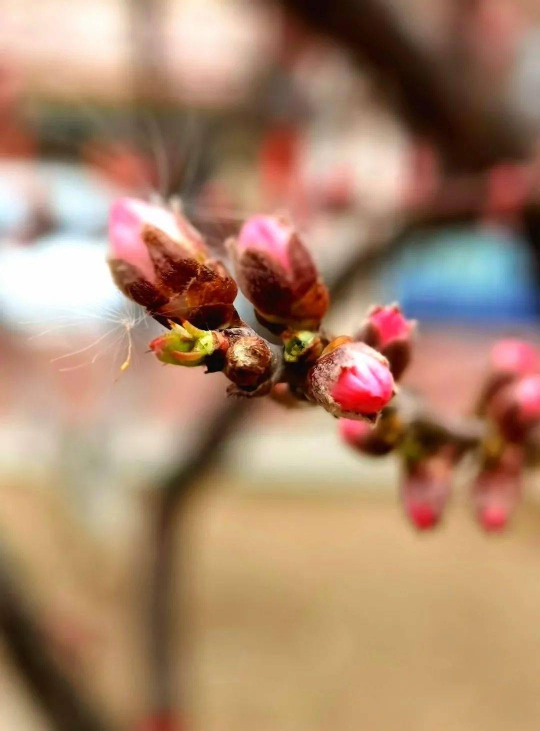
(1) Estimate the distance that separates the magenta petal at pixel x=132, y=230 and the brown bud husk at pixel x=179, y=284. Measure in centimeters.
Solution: 0.8
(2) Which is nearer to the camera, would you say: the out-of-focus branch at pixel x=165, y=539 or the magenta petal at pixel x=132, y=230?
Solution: magenta petal
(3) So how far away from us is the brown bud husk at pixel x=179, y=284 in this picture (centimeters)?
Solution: 8.2
